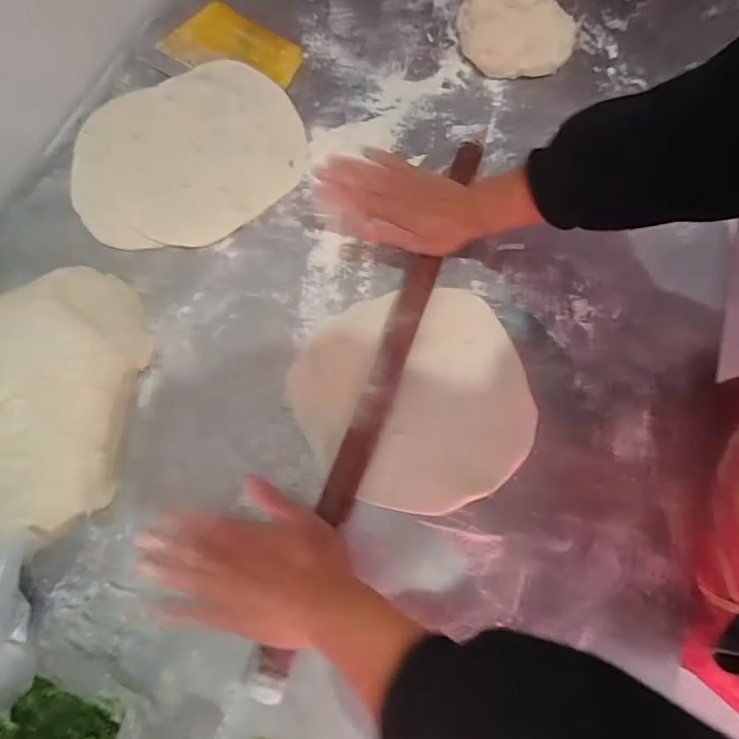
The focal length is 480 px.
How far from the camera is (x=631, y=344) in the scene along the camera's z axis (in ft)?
1.550

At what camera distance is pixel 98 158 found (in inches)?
21.42

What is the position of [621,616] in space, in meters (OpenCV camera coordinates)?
(0.213, 0.207, 0.402)

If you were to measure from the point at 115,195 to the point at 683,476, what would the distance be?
2.098ft

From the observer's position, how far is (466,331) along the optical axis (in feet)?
1.562

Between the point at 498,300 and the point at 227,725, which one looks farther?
the point at 498,300

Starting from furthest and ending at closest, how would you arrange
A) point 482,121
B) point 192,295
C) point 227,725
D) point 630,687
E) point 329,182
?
point 482,121 > point 192,295 > point 329,182 > point 227,725 > point 630,687

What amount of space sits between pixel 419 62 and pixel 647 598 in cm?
64.9

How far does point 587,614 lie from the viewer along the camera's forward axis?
1.316ft

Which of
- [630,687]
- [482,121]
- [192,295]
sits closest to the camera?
[630,687]

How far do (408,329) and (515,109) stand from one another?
346mm

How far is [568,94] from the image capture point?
0.577 m

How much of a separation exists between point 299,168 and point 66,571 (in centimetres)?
46.5

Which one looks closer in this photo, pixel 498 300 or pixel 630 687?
pixel 630 687

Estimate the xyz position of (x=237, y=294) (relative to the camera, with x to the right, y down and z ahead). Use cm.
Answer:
(-13.9, -8.1, 50.8)

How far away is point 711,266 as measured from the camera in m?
0.486

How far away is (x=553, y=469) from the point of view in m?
0.433

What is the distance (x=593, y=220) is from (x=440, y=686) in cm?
34.4

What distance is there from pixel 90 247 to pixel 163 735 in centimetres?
45.1

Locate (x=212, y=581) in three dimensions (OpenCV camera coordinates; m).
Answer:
(-0.117, 0.159, 0.376)

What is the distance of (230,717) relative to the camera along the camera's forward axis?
0.399 metres

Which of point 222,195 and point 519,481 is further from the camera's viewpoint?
point 222,195

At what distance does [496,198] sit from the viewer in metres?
0.433
